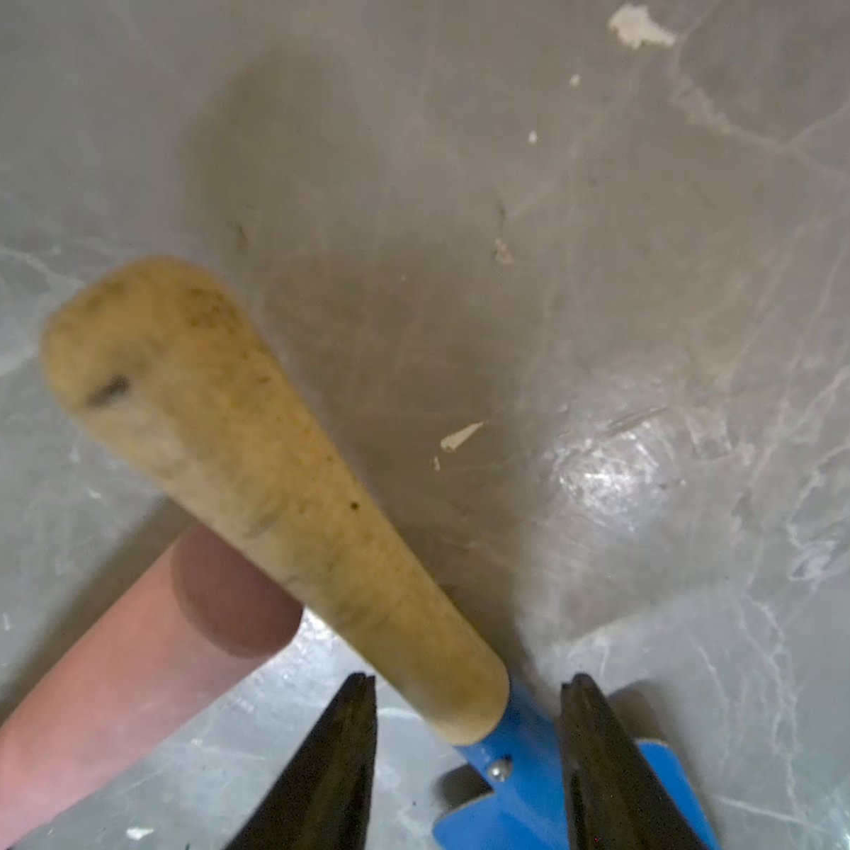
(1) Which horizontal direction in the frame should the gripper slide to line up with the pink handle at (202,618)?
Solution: left
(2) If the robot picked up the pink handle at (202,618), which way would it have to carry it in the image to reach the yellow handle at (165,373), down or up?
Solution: up
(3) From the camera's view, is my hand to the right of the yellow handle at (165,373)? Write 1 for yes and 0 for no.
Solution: 1
